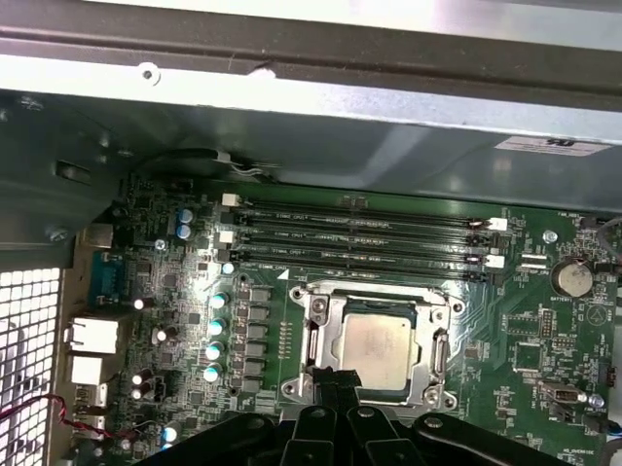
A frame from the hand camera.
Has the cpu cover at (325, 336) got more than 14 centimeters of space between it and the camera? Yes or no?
Yes.
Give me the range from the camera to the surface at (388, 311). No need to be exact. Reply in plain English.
22 centimeters.
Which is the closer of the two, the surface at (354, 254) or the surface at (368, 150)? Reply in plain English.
Looks like the surface at (368, 150).
